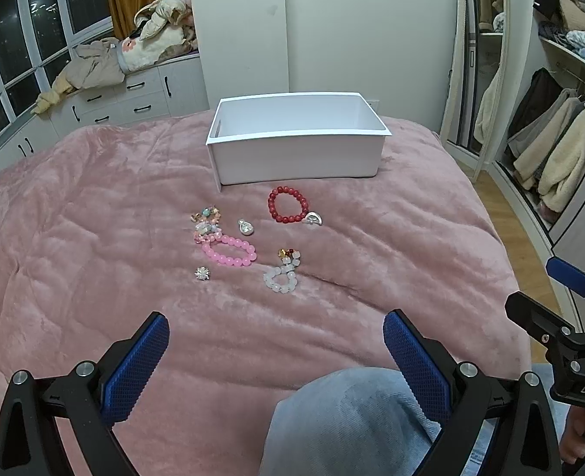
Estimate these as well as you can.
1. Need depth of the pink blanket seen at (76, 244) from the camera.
The pink blanket seen at (76, 244) sits about 36.0 cm away.
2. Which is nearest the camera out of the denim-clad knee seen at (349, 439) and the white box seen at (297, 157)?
That's the denim-clad knee.
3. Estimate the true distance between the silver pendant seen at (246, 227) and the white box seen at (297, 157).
About 13.7 cm.
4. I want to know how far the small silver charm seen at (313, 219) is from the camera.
39.9 cm or so.
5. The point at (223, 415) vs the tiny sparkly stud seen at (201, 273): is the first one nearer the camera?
yes
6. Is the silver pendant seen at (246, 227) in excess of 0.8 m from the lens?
no
